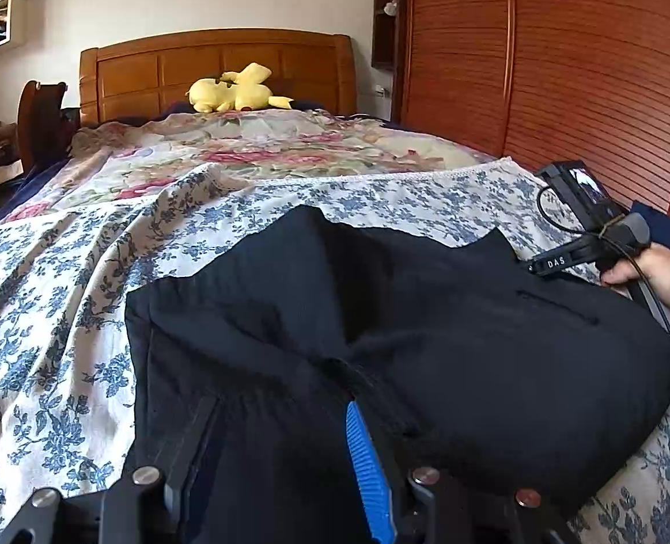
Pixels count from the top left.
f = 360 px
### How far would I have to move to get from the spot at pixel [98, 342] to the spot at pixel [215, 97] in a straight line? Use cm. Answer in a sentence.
The distance of the spot at pixel [98, 342] from the spot at pixel [215, 97] is about 146.5 centimetres.

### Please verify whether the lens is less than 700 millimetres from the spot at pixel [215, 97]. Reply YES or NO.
NO

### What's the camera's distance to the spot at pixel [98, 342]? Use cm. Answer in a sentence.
The estimated depth of the spot at pixel [98, 342] from the camera is 24.3 centimetres.

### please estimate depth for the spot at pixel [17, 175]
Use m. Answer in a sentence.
Seen from the camera, the spot at pixel [17, 175] lies at a depth of 0.927 metres.

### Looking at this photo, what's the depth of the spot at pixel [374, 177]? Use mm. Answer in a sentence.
The camera sees the spot at pixel [374, 177] at a depth of 738 millimetres.

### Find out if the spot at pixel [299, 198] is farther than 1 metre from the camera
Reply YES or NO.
NO

